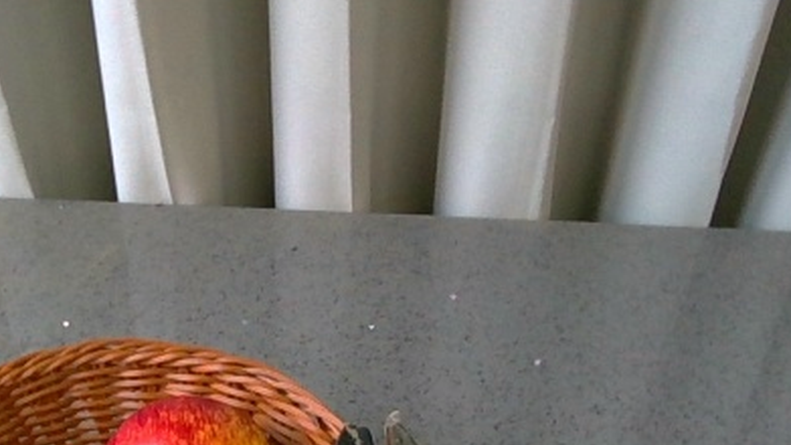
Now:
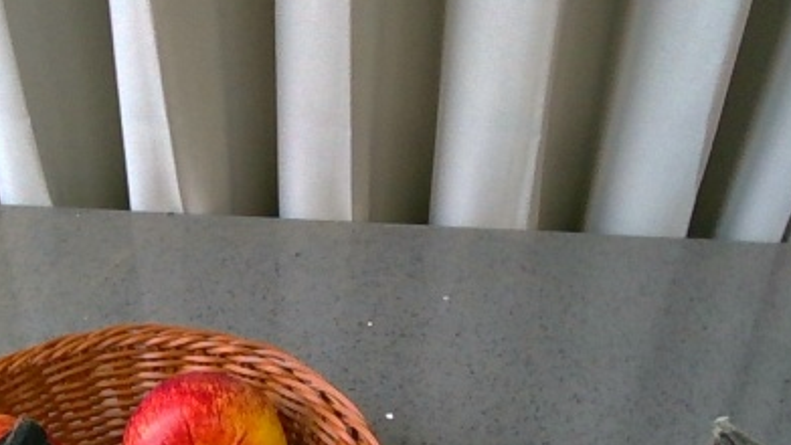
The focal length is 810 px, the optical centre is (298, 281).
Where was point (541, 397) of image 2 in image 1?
[557, 409]
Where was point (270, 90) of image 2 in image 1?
[263, 72]
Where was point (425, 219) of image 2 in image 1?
[431, 208]
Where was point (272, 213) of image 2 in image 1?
[267, 202]
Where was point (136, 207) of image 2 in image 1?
[123, 197]
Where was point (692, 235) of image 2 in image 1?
[716, 224]
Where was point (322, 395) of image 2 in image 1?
[318, 421]
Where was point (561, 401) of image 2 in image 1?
[579, 413]
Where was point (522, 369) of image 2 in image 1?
[537, 376]
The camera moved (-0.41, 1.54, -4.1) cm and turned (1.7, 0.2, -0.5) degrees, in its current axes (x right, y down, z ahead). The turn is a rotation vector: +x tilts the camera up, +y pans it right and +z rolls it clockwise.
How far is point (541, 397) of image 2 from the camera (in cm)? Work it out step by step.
In image 1: (557, 409)
Lens distortion: small
With the camera's turn undone = (557, 409) rotated by (-1.7, -0.2, 0.5) degrees = (554, 436)
Parallax in y = 436 - 397 = 39 px
Pixels from centre = 436 - 281 = 155 px
Depth = (focal length * move down - pixels from centre * move ahead) / parallax = (810 * 1.54 - 155 * (-4.1)) / 39 = (1247.4 - (-635.5)) / 39 = 1882.9 / 39 = 48.3 cm
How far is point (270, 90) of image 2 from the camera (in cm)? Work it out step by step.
In image 1: (263, 72)
Lens distortion: small
With the camera's turn undone = (263, 72) rotated by (-1.7, -0.2, 0.5) degrees = (262, 97)
Parallax in x = 262 - 270 = -8 px, too small to triangulate
Depth: about 68.8 cm
